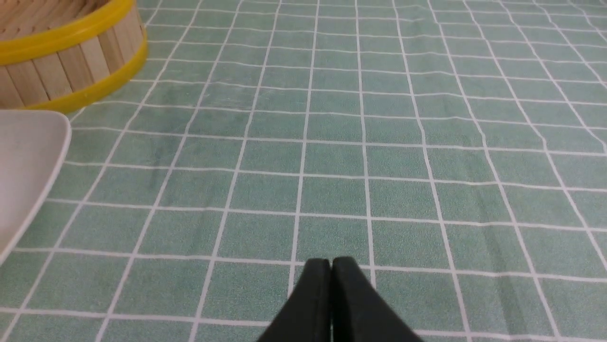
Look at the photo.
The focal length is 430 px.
Q1. What's the camera's distance to the point at x=223, y=208? Round it. Spell it out.
A1. Twenty-nine centimetres

Q2. What's the camera's distance to the point at x=363, y=64? Round it. Spell it out.
A2. Forty-four centimetres

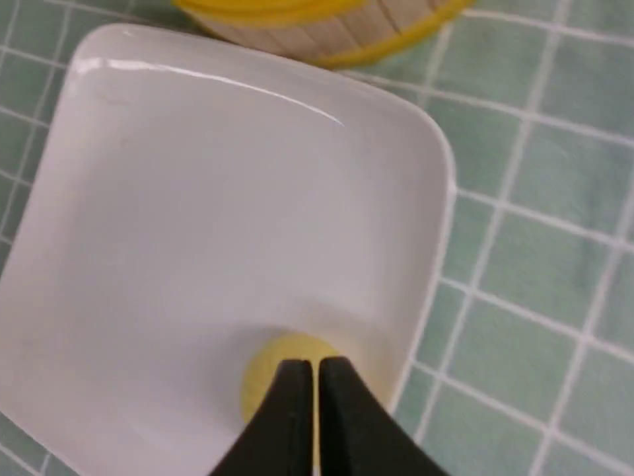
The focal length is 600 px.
Q3. What's the camera's distance to the point at x=345, y=305? Round it. Spell it out.
A3. Twenty-nine centimetres

Q4. What's the camera's distance to the point at x=475, y=334? Round it. Spell it out.
A4. Twenty-seven centimetres

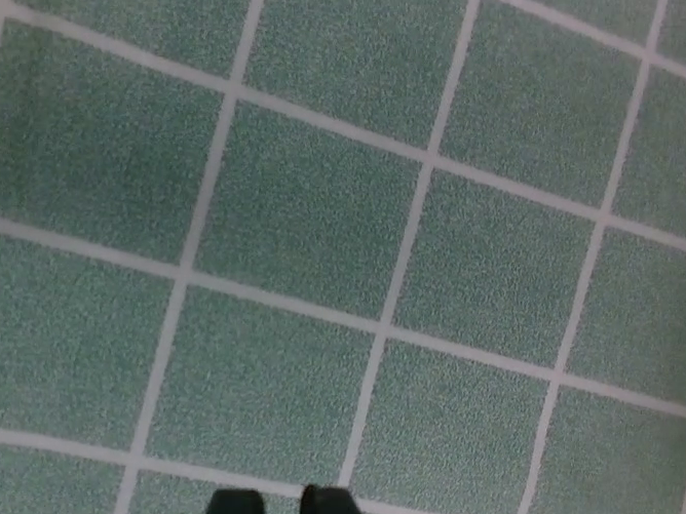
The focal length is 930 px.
Q5. What's the camera's distance to the point at x=350, y=47? Round it. Spell it out.
A5. Twenty centimetres

Q6. What's the camera's distance to the point at x=105, y=262? Round it. Spell it out.
A6. Eighteen centimetres

